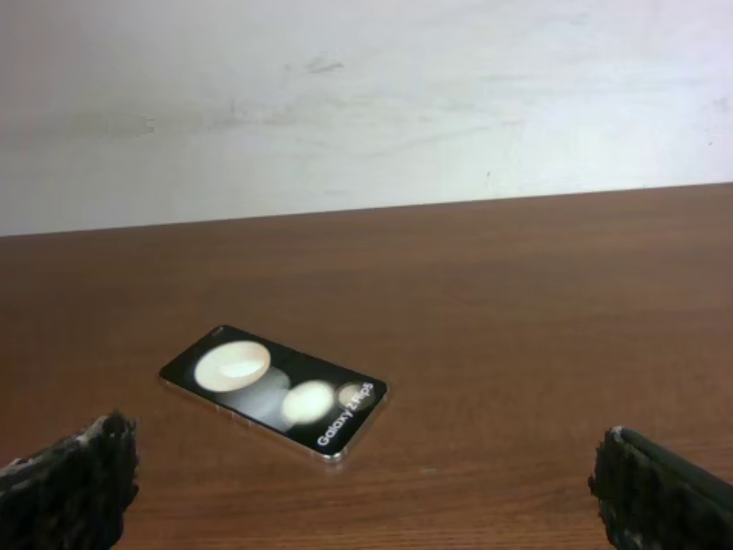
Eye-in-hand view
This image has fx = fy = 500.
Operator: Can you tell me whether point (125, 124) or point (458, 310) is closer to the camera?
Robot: point (458, 310)
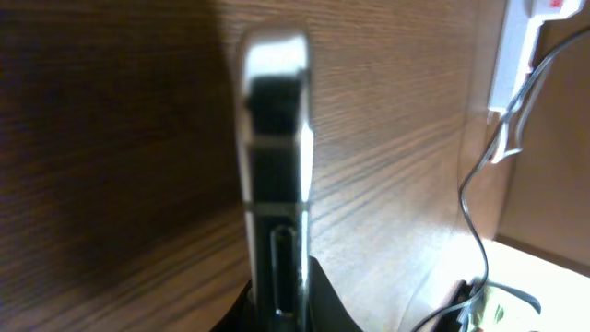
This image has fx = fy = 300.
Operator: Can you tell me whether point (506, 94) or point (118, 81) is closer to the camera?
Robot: point (118, 81)
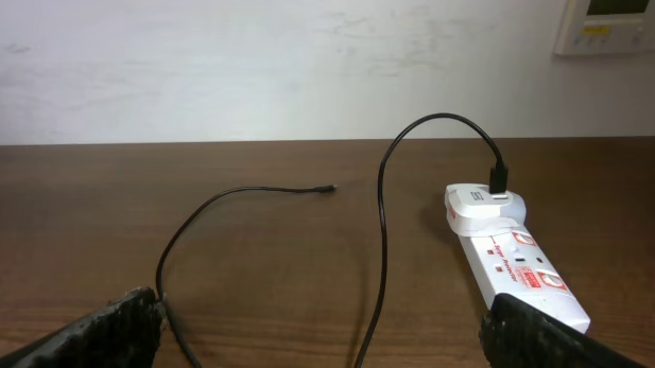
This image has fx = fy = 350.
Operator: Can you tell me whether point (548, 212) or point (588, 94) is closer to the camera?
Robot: point (548, 212)
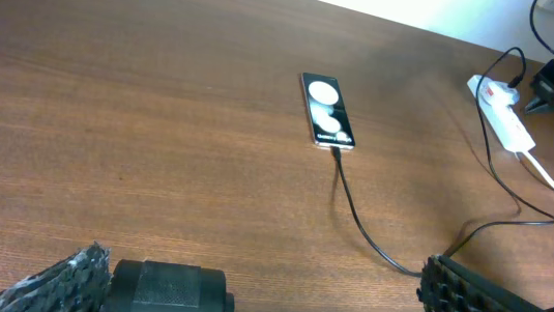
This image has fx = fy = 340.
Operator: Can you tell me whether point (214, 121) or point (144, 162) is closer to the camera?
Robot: point (144, 162)
